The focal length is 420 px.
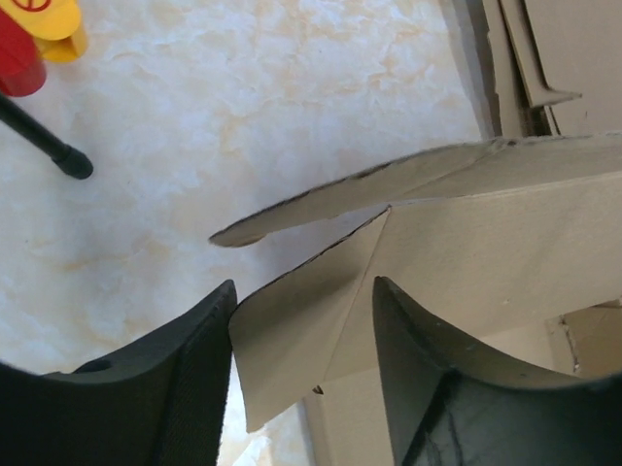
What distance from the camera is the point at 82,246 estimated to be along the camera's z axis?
29.2 centimetres

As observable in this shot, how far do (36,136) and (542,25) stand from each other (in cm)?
46.1

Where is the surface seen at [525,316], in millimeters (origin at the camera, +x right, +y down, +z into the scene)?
(147, 58, 287)

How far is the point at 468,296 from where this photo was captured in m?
0.217

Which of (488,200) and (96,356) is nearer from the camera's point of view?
(488,200)

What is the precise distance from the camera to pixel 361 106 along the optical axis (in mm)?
385

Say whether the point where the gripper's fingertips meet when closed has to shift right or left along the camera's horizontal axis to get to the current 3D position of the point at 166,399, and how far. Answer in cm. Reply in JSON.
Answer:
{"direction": "left", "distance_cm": 2.2}

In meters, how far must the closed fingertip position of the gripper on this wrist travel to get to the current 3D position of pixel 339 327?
0.061

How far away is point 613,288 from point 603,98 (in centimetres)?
25.9

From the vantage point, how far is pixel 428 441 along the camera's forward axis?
0.253 ft

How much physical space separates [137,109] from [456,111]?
298mm

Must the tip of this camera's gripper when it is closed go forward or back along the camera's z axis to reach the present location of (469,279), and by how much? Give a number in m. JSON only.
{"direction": "forward", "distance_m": 0.046}

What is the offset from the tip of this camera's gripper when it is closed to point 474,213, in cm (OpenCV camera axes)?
(5.9, -2.6, -0.2)

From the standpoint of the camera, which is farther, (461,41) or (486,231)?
(461,41)

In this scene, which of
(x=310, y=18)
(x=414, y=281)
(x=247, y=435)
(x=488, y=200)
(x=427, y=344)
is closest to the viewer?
(x=427, y=344)

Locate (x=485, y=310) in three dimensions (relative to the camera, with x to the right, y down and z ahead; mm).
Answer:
(102, 45, 246)

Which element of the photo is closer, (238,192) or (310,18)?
(238,192)

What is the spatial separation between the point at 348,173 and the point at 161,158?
6.13 inches

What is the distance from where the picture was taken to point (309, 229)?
1.151ft

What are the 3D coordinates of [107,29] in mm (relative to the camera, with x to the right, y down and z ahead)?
(-156, -156, 318)

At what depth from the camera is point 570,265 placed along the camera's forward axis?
0.223m

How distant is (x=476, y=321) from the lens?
0.263 meters

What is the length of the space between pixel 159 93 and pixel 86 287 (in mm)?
156

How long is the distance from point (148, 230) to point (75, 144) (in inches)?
3.17

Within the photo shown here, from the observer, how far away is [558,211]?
6.47 inches

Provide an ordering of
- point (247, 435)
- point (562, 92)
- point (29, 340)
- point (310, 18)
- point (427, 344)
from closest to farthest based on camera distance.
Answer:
point (427, 344) → point (29, 340) → point (247, 435) → point (310, 18) → point (562, 92)

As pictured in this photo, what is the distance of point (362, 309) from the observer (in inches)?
7.68
